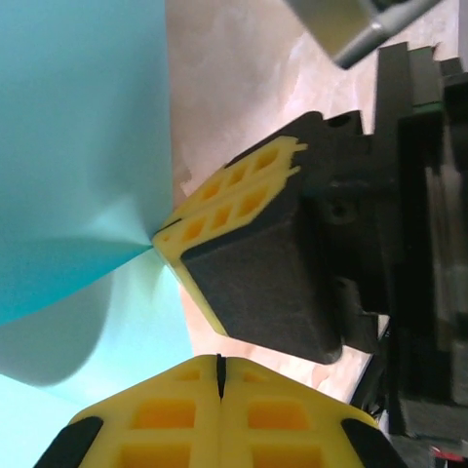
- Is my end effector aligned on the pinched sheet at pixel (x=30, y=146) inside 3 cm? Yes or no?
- No
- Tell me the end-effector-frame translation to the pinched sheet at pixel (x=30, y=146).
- Left: 5.3 cm / up: 4.8 cm / forward: 3.5 cm
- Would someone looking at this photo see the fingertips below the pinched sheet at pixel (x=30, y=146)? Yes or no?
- Yes
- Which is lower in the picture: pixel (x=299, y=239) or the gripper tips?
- The gripper tips
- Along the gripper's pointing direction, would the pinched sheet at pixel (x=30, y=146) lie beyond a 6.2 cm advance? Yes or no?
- No
